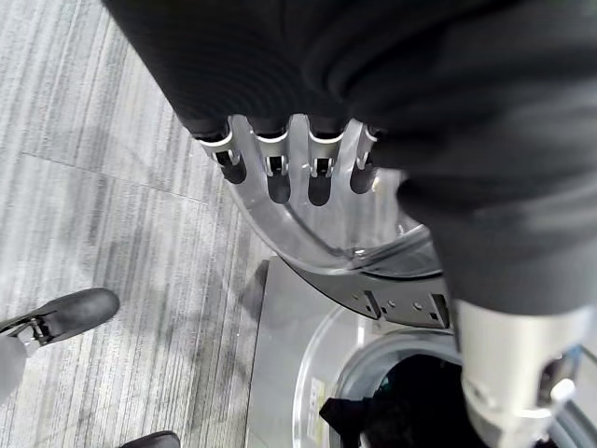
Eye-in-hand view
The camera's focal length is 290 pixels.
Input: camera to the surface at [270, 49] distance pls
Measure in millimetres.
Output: 64
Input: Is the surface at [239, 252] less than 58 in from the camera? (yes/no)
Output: yes
